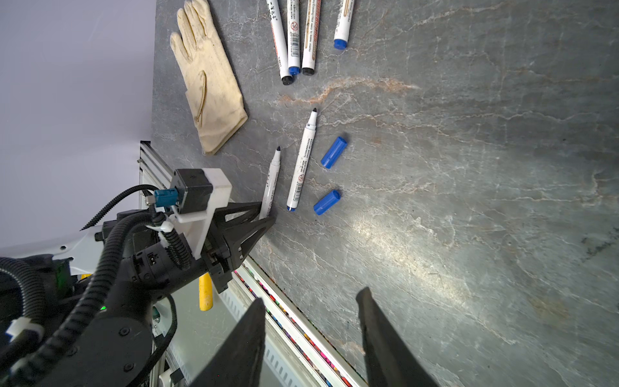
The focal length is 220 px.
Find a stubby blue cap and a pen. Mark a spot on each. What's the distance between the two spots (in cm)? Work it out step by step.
Stubby blue cap: pixel (340, 43), depth ≈ 22.0 cm
Pen: pixel (310, 128), depth ≈ 25.2 cm
Gap in the image plane ≈ 7.8 cm
Depth gap = 25.2 − 22.0 = 3.2 cm
Straight-line distance = √(gap in the image plane² + depth gap²) = √(7.8² + 3.2²) = 8.4 cm
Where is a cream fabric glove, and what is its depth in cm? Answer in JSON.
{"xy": [213, 94], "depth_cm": 36.9}
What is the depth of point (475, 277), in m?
0.183
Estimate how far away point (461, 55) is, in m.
0.172
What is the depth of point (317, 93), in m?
0.254
